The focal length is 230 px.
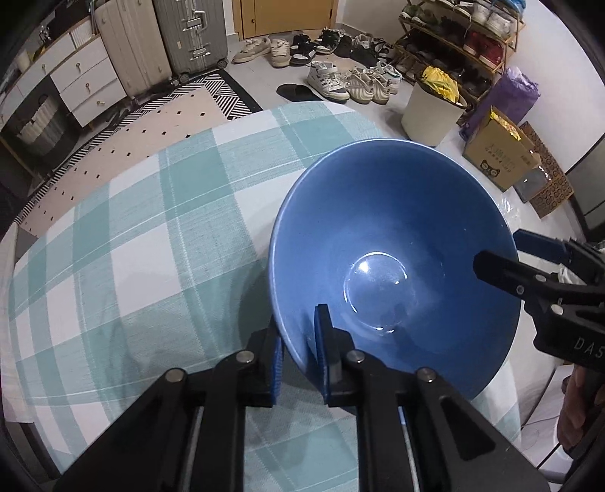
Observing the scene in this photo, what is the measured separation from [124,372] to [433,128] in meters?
1.122

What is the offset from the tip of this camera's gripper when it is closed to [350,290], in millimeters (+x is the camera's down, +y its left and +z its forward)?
(-5, -40, 48)

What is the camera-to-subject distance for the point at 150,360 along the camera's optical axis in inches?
6.21

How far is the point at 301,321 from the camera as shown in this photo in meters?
0.113

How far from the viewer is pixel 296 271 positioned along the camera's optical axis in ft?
0.421

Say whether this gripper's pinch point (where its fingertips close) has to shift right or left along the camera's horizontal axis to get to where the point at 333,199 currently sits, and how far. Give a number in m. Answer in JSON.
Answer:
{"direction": "right", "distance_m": 0.022}

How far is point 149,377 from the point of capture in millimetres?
152

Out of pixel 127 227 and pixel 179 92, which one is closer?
pixel 127 227

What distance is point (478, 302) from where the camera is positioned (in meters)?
0.134

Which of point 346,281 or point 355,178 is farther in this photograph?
point 346,281

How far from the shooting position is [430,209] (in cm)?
16.3

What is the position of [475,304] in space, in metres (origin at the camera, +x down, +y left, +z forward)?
(0.040, -0.133, 0.136)

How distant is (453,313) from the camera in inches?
5.83

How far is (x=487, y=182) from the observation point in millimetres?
842

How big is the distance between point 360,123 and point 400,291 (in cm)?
21.2

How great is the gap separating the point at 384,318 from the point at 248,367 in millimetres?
132

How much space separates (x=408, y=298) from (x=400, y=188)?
0.090 m

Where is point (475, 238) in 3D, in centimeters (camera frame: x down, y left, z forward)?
(-1.0, -13.6, 14.3)

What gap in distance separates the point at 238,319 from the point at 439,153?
0.653 feet

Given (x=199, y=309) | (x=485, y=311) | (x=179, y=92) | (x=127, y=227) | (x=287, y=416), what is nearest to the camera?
(x=485, y=311)

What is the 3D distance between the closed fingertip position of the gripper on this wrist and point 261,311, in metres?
0.061

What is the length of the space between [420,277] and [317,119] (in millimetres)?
217

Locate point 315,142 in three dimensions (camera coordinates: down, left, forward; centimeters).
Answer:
(-12.3, -1.7, 24.2)

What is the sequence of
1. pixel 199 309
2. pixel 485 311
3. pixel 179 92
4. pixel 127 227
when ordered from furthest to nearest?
pixel 179 92 → pixel 127 227 → pixel 199 309 → pixel 485 311

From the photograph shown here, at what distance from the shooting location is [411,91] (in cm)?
104.8

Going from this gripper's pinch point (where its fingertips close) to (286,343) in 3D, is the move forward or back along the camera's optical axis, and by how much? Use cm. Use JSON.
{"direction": "back", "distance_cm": 3.8}

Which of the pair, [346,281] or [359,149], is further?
[346,281]
